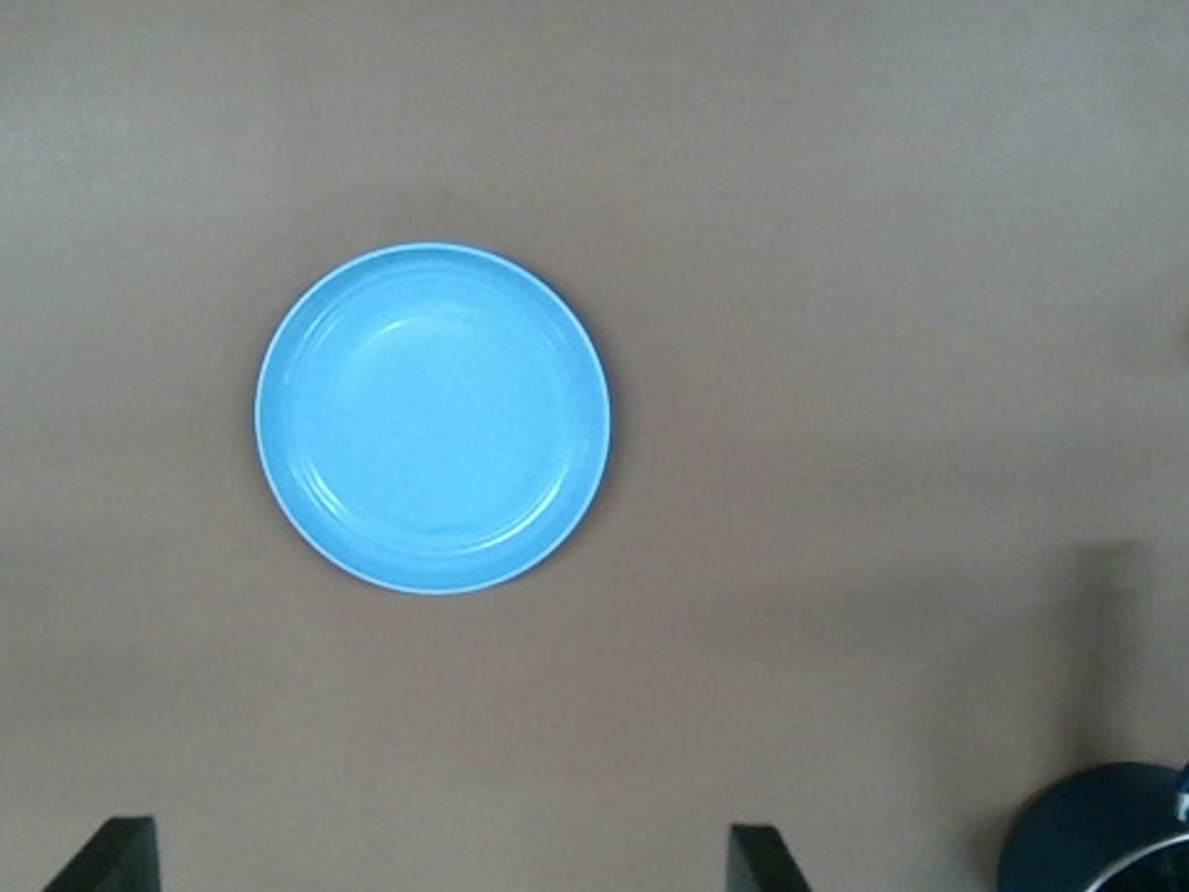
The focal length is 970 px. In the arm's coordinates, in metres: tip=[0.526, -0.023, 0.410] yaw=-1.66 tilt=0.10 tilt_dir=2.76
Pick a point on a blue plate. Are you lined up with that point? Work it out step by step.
Blue plate: at (435, 418)
Spot straight below the gripper: (509, 453)
Error right in the picture ≈ -0.042 m
Error up in the picture ≈ 0.021 m
Picture right, in the arm's axes = (cos(yaw), sin(yaw)) = (cos(-1.66), sin(-1.66)) = (-0.089, -0.996)
Picture up, in the arm's axes = (-sin(yaw), cos(yaw)) = (0.996, -0.089)
Move = error right × picture right + error up × picture up = -0.042 × (-0.089, -0.996) + 0.021 × (0.996, -0.089) = (0.025, 0.040) m
New position = tip + move = (0.526, -0.023) + (0.025, 0.040) = (0.551, 0.017) m
Length of the move = √(0.025² + 0.040²) = 0.047 m
Lined up (within 0.02 m)? 0.047 ≥ 0.02, so no
